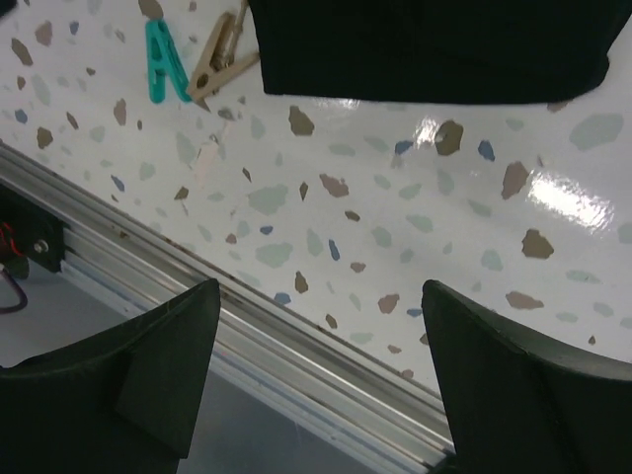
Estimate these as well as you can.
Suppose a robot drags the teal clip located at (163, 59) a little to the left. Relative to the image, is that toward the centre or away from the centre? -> Away from the centre.
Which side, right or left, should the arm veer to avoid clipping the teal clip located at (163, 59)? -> Right.
